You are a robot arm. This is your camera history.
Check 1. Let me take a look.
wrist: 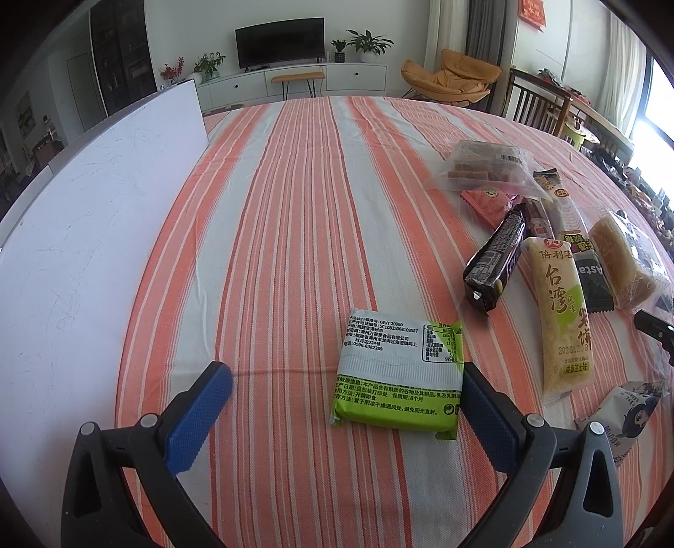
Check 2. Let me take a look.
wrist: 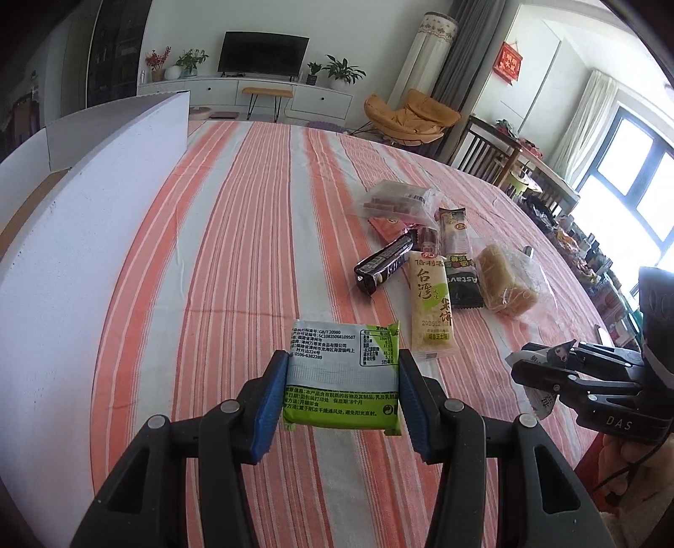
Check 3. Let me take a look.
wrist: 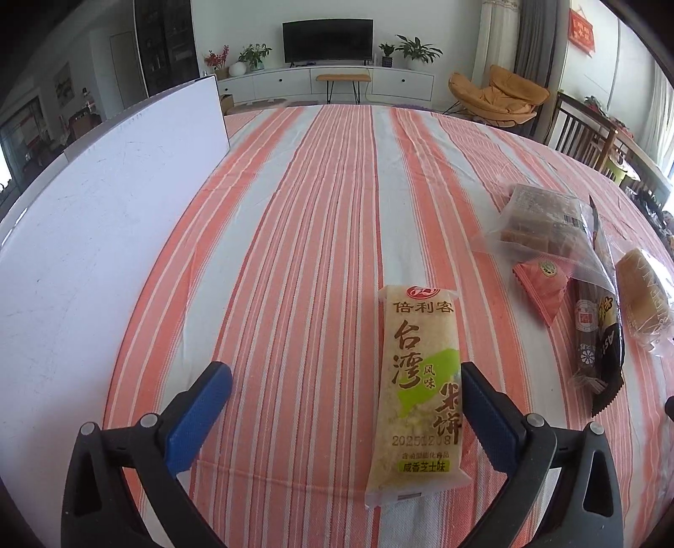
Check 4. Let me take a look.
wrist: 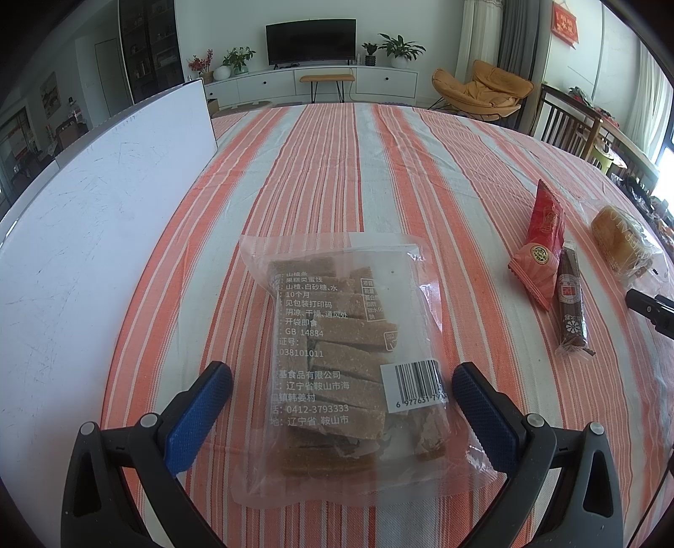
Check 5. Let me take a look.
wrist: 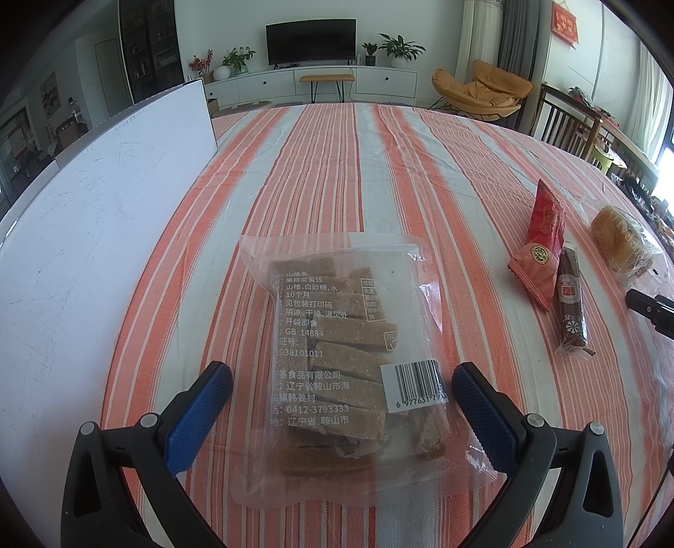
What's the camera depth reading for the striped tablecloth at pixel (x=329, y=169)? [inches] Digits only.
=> 8.6
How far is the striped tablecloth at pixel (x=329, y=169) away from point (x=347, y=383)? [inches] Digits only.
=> 7.6
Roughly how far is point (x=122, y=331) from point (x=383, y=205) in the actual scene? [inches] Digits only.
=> 8.0
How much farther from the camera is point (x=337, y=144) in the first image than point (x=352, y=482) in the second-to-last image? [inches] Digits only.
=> 6.9
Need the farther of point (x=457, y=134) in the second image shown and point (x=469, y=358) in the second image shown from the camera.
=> point (x=457, y=134) in the second image shown
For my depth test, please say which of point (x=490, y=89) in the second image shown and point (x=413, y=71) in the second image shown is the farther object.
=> point (x=413, y=71) in the second image shown
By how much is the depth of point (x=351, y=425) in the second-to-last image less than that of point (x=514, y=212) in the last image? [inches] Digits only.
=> 4.4
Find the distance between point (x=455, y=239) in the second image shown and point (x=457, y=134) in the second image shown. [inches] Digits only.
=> 94.5
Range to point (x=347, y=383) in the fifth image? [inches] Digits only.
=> 3.4
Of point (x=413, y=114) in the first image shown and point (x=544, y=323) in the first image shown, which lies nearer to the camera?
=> point (x=544, y=323) in the first image shown
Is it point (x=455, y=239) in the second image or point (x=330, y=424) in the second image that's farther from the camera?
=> point (x=455, y=239) in the second image
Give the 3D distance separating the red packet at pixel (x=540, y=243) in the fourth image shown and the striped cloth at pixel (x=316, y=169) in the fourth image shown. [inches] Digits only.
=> 7.6
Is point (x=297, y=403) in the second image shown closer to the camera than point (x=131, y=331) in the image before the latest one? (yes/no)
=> Yes.
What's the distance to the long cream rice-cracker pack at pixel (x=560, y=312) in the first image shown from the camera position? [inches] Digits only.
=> 4.1
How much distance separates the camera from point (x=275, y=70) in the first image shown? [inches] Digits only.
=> 68.7
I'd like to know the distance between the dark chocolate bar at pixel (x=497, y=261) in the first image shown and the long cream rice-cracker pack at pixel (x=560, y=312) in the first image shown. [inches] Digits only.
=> 1.9
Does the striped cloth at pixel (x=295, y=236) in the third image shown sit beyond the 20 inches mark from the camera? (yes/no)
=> No.
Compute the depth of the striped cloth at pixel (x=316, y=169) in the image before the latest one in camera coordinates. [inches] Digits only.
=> 8.5
